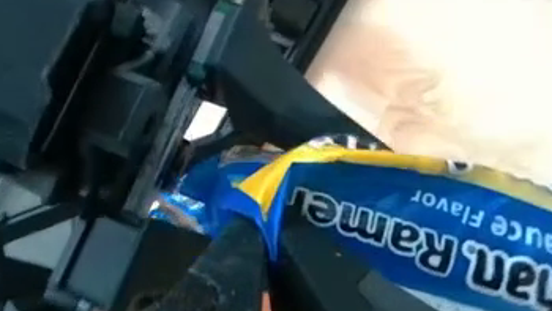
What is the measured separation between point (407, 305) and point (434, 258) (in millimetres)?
53

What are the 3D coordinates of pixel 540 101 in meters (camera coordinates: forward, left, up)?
(0.307, -0.147, 0.031)

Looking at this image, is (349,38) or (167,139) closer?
(167,139)

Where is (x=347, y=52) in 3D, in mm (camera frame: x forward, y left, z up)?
(466, -62, 92)

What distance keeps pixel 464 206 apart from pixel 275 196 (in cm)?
4.6

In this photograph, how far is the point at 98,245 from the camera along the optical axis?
0.457ft

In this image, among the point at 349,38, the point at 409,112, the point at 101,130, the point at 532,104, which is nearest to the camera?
the point at 101,130

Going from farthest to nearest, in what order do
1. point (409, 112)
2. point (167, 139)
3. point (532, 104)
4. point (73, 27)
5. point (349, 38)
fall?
point (349, 38)
point (409, 112)
point (532, 104)
point (167, 139)
point (73, 27)

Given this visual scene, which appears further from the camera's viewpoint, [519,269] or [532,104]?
[532,104]

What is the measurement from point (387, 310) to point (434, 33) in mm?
358

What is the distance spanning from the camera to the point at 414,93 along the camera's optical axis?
0.385 m

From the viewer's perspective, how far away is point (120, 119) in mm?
130

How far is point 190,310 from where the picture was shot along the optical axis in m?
0.062

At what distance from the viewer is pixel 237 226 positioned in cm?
9.3

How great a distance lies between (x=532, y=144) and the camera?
303 millimetres

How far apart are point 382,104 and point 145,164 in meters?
0.290

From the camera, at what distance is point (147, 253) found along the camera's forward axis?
137mm

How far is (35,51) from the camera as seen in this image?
103 millimetres

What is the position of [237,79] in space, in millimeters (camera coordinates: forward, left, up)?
(147, 12, 22)

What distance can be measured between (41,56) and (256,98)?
0.066 meters

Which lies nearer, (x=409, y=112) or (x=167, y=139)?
(x=167, y=139)

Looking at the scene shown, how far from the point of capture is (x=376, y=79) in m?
0.423

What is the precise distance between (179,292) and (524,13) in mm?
334
